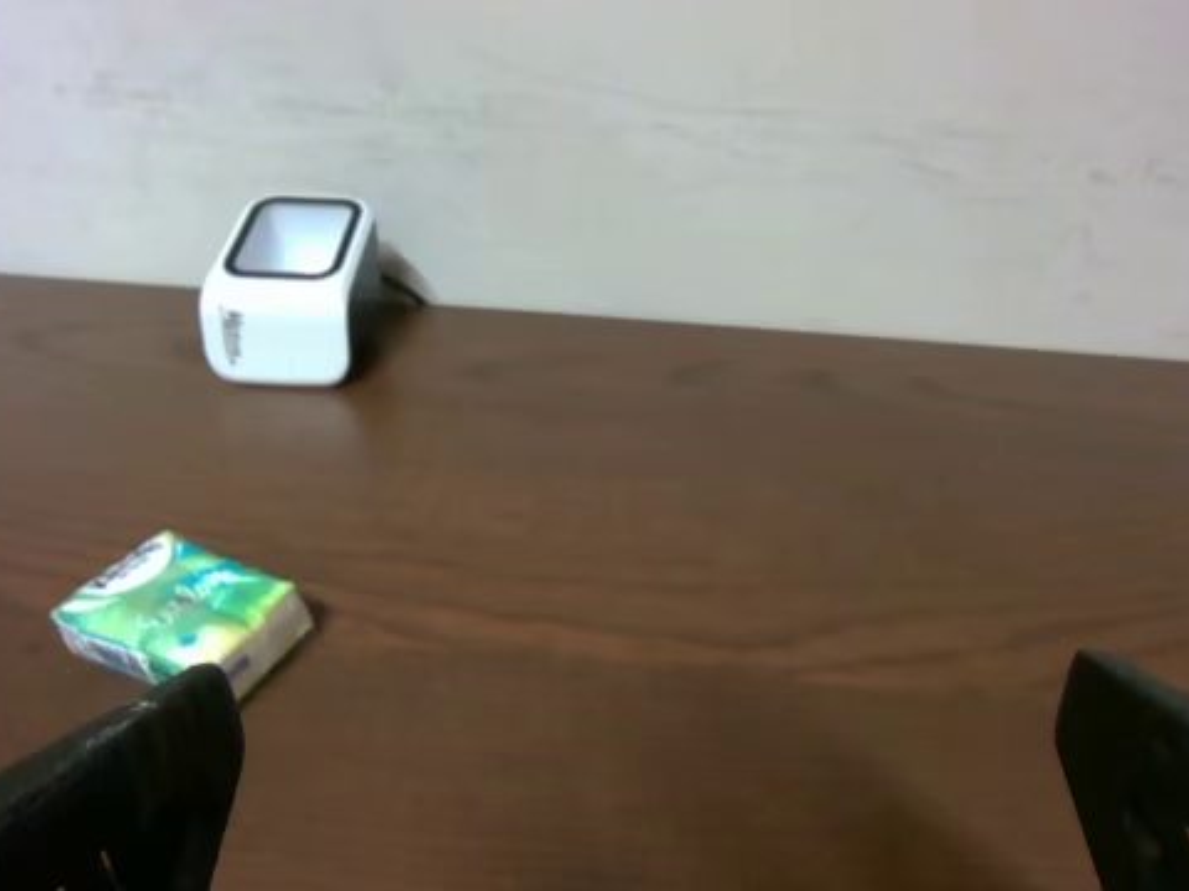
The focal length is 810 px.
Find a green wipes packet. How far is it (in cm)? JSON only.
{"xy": [182, 610], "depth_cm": 28.7}
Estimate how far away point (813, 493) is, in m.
0.422
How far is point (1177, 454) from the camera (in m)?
0.470
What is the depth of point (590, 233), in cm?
56.6
